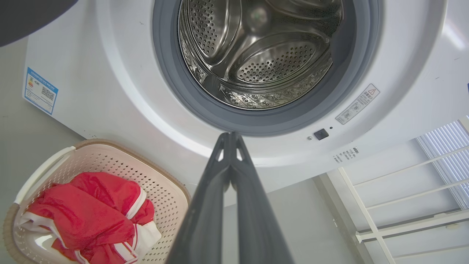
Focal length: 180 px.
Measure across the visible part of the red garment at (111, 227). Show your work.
True size ≈ 24.2 cm
Edge pixels: (53, 186), (146, 252)
Size in pixels = √((146 - 53)² + (252 - 186)²) = 114 px
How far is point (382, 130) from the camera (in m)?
0.319
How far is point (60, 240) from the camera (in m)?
0.302
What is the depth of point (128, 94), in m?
0.349
